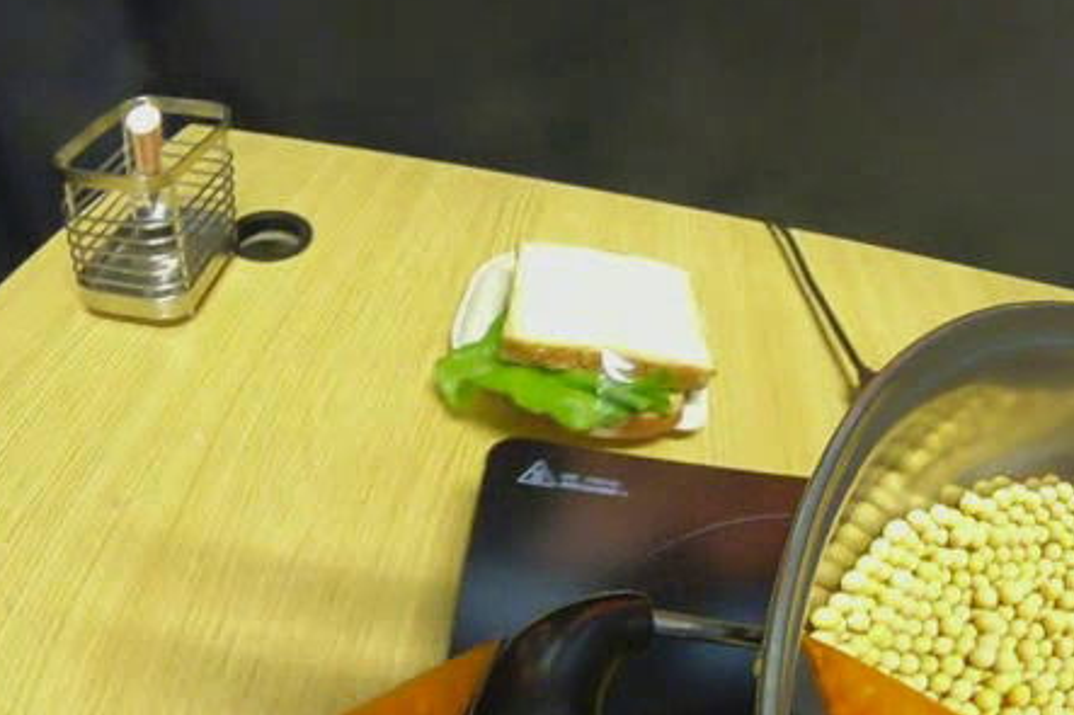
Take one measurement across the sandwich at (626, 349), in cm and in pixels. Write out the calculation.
Real size ≈ 11.0 cm
Edges: (495, 320), (710, 368)
Size in the image = √((710 − 495)² + (368 − 320)²) = 220 px
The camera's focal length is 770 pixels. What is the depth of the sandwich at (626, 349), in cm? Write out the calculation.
Depth = focal length × real size / size in the image = 770 × 11.0 / 220 = 38.5 cm
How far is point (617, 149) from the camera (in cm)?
63.2
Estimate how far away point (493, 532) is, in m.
0.27
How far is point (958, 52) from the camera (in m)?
0.56
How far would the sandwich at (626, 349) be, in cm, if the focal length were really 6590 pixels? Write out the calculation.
Depth = focal length × real size / size in the image = 6590 × 11.0 / 220 = 329.5 cm
